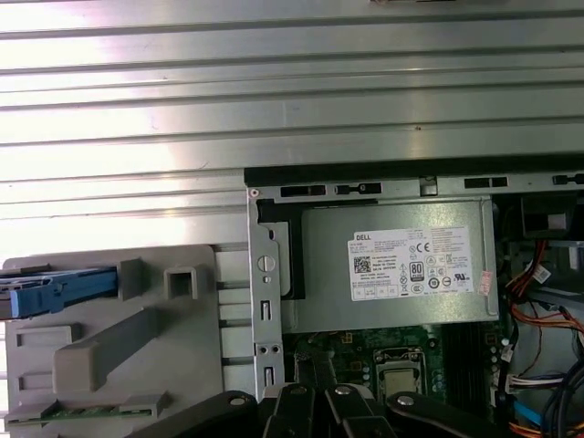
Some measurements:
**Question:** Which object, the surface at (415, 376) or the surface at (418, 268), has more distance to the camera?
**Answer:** The surface at (415, 376).

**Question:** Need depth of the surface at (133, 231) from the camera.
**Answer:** 0.379 m.

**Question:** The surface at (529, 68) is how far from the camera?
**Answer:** 0.394 m.

